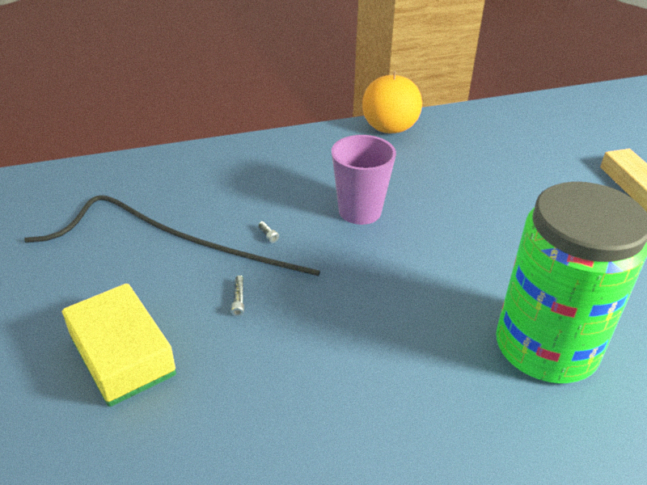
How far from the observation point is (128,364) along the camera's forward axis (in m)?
0.52

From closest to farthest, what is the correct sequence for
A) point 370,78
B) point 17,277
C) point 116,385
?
point 116,385 < point 17,277 < point 370,78

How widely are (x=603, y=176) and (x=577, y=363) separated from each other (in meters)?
0.34

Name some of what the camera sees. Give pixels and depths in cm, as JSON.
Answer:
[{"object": "sponge", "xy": [119, 343], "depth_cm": 53.2}]

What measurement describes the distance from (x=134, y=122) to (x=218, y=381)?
236.6 centimetres

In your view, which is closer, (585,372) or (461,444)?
(461,444)

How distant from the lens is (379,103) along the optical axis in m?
0.81

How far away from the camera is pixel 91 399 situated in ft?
1.75

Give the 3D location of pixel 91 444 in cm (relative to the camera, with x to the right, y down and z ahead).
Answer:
(-17.7, 15.4, 50.3)

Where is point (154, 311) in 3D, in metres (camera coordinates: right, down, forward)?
(-0.156, 0.064, 0.610)

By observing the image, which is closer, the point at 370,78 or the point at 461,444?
the point at 461,444

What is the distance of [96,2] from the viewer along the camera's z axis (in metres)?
3.75

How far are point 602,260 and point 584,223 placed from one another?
30mm

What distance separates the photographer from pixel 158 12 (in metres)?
3.65

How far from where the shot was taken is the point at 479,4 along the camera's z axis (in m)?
1.95

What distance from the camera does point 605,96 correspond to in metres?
0.95

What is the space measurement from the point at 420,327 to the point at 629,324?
193 mm

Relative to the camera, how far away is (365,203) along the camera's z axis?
2.263 feet
